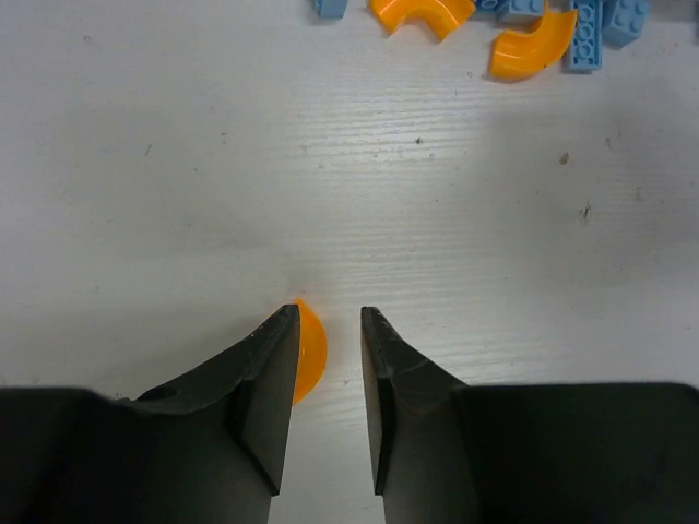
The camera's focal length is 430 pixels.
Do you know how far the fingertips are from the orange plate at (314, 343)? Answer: Around 0.027 meters.
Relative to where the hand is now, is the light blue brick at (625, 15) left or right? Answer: Right.
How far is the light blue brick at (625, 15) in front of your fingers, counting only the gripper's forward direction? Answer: Around 0.123 meters.
